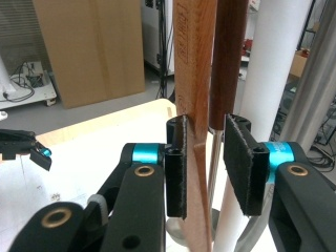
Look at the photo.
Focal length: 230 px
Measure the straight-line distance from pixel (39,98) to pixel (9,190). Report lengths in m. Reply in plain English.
From pixel (39,98) to pixel (9,190) it is 1.672 meters.
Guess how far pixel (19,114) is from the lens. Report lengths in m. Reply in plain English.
The estimated depth of pixel (19,114) from the camera is 1.913 meters.
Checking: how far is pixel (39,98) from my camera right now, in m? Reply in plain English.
The distance from the camera to pixel (39,98) is 1.959 meters.
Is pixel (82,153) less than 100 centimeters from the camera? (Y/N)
Y
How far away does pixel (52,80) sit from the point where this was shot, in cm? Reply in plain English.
The range from the camera to pixel (52,80) is 233.4 centimeters.
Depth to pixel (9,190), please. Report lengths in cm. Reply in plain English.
The range from the camera to pixel (9,190) is 49.9 centimeters.
